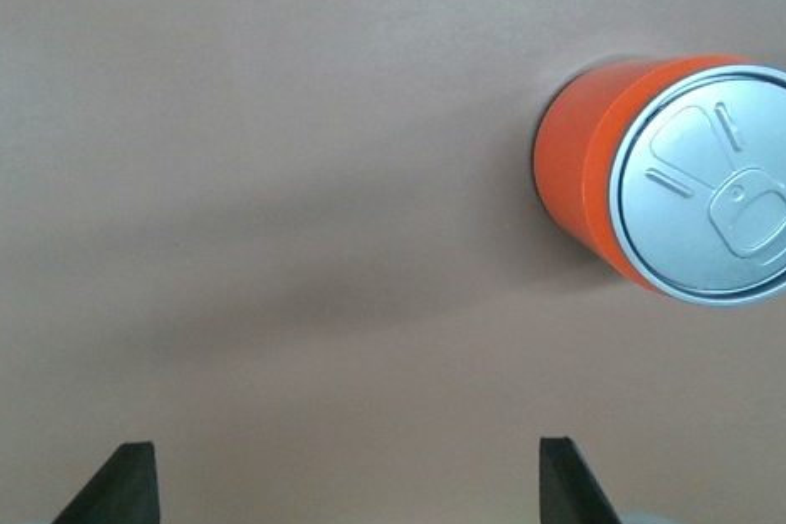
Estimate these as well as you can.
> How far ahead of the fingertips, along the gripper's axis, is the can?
0.275 metres
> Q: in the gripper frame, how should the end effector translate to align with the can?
0.219 metres right, 0.055 metres up
